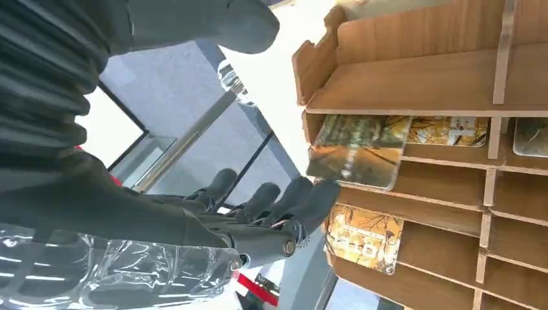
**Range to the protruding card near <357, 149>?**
Estimated at 6.3 inches.

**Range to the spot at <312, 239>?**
Estimated at 54.4 inches.

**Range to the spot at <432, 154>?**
Estimated at 5.6 inches.

